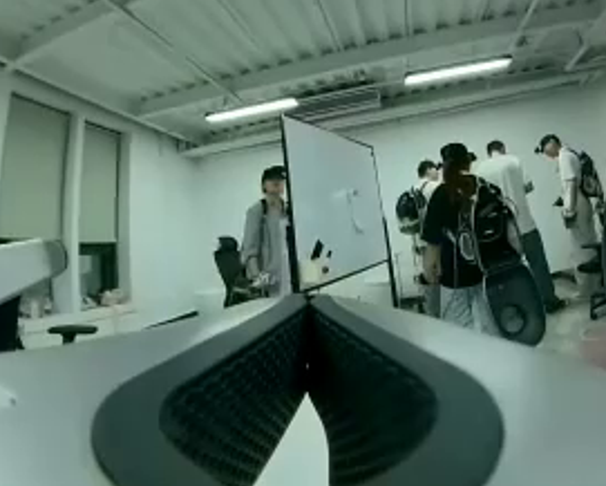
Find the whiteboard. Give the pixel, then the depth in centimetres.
334,209, 186 centimeters

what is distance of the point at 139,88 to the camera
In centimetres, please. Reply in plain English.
332 centimeters or so.

